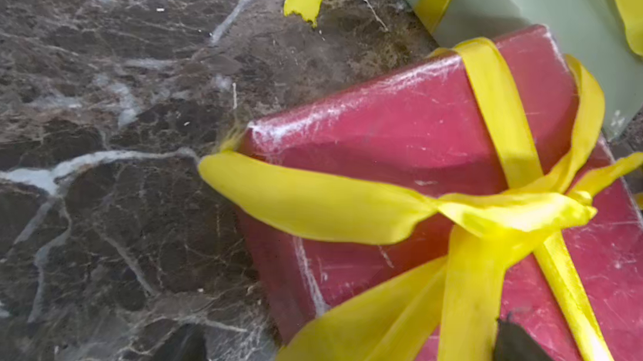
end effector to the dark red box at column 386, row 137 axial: 4.8 cm
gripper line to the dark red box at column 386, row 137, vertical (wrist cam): 2.7 cm up
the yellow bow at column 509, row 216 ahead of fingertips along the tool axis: 2.4 cm
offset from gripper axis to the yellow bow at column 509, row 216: 4.5 cm to the right, then 1.7 cm up
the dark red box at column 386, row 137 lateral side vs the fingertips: right
